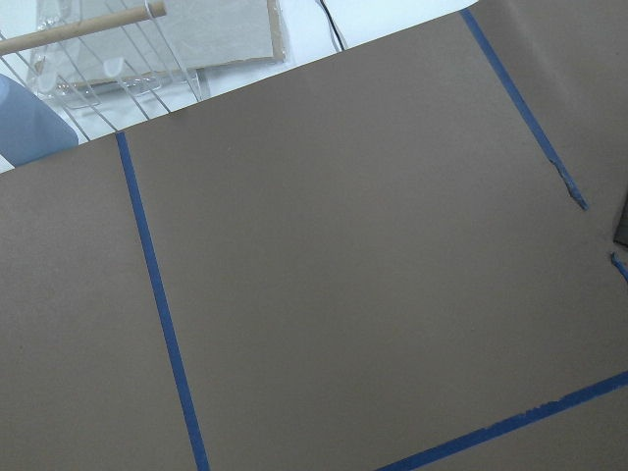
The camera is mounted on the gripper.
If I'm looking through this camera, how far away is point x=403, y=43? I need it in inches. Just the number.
19.7

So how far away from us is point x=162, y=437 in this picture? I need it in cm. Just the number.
39.7

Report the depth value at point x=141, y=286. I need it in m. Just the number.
0.441

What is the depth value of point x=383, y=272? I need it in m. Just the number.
0.427

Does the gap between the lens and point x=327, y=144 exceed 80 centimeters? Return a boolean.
false

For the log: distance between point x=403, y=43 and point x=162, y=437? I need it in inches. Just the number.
18.2

